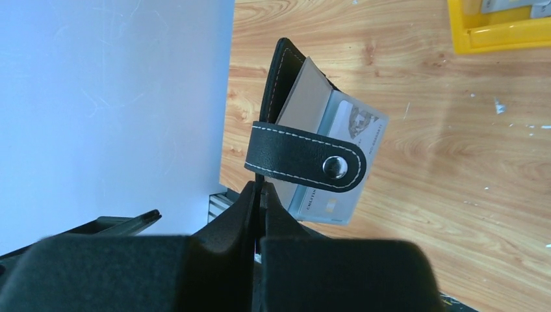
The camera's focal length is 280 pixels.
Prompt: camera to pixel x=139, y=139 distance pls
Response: roughly 21.2 inches

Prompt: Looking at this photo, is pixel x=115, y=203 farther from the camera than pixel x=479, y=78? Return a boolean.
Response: true

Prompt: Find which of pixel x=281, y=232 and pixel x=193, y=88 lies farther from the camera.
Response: pixel x=193, y=88

